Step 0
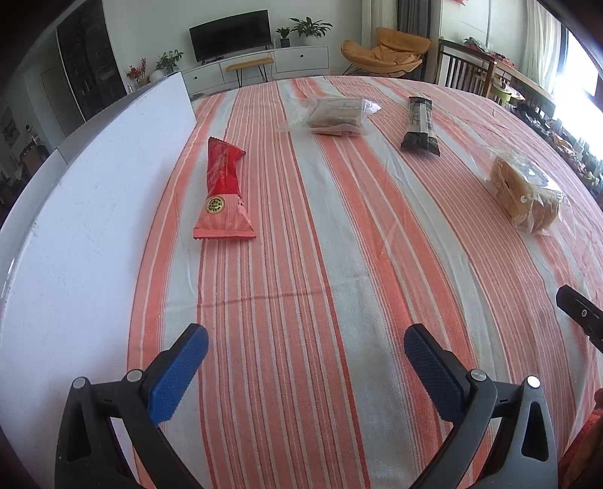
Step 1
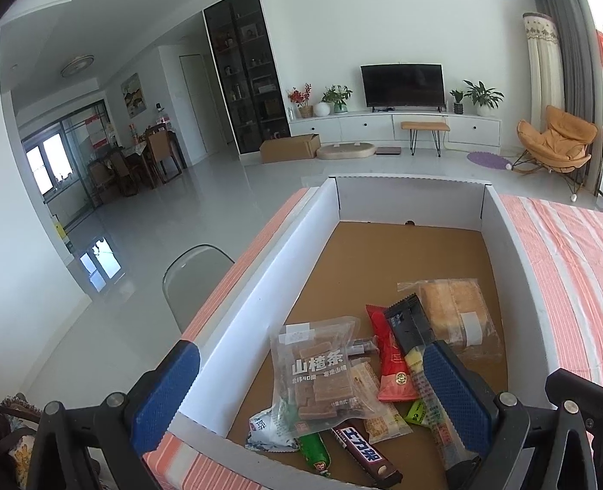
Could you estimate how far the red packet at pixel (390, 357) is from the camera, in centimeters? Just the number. 24.0
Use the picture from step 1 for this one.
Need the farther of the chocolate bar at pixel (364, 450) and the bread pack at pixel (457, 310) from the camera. bread pack
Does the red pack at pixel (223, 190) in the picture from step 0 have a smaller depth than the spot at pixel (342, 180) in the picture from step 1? yep
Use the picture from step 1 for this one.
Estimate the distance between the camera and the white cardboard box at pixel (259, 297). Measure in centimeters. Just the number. 28.0
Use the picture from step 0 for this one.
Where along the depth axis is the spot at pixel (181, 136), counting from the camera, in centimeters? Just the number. 24.4
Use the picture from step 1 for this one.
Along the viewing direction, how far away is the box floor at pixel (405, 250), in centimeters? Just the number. 40.4
